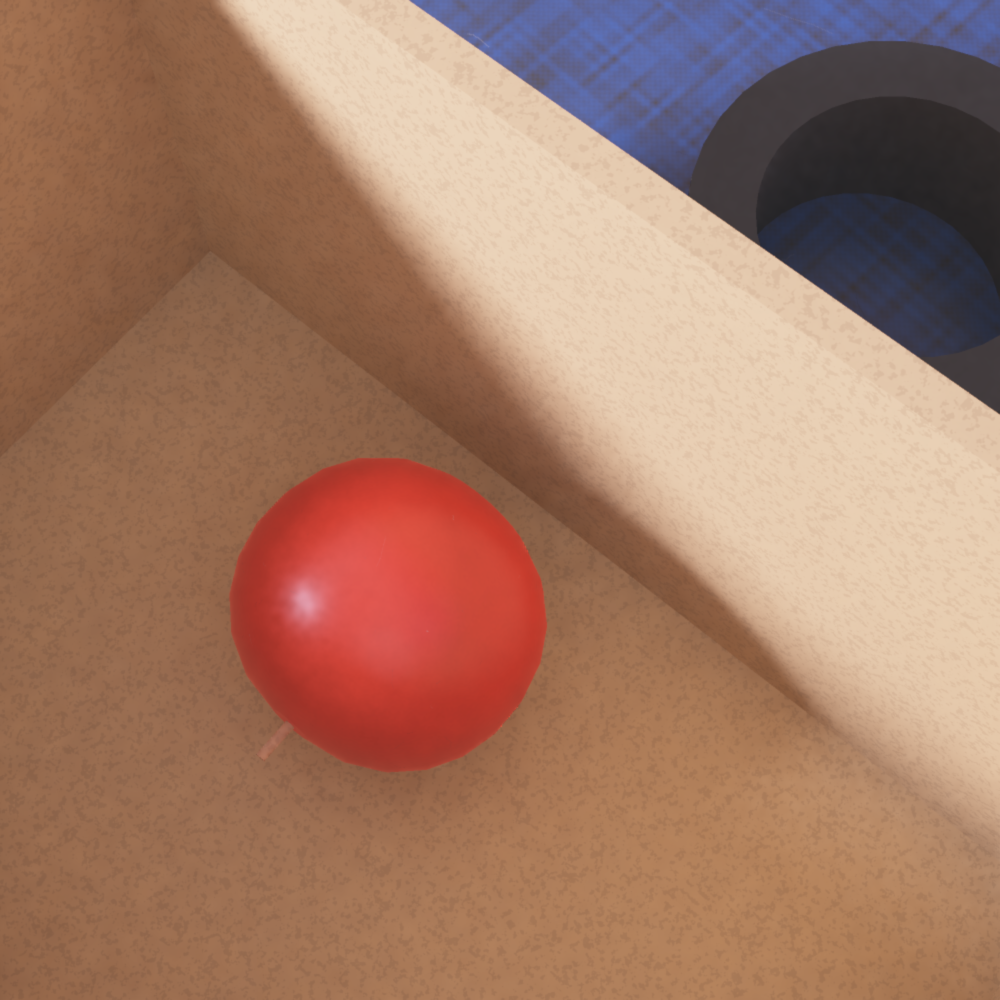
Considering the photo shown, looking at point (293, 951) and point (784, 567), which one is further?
point (293, 951)

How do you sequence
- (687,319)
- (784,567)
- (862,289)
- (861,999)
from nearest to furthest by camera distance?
(687,319)
(784,567)
(861,999)
(862,289)

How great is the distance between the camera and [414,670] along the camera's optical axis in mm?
361

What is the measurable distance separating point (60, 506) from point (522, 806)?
0.480ft

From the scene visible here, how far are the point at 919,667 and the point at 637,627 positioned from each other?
96 mm

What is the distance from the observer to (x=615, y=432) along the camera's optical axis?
36.9 cm

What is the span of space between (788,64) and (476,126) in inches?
6.65

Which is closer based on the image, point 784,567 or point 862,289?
point 784,567

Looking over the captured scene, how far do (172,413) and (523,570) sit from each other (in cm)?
12.7

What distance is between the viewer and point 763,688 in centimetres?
42.8

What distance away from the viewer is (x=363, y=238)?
0.384 m

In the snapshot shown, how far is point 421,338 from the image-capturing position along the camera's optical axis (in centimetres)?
40.9

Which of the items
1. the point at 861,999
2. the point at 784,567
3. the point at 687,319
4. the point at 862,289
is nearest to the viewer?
the point at 687,319

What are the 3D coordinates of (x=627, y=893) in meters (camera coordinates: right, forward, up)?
(0.031, 0.410, -0.096)

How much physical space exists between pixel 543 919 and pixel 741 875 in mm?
50

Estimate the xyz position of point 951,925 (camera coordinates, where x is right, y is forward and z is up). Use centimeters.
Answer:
(11.0, 40.7, -10.3)

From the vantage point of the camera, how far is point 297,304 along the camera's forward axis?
1.496 feet

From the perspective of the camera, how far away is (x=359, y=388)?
0.458m

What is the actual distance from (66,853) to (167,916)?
3.0cm

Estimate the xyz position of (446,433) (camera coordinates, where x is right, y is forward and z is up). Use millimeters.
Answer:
(-14, 453, 18)

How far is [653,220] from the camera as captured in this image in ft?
0.939

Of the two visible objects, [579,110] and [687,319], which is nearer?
[687,319]

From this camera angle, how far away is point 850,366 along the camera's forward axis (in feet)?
0.907
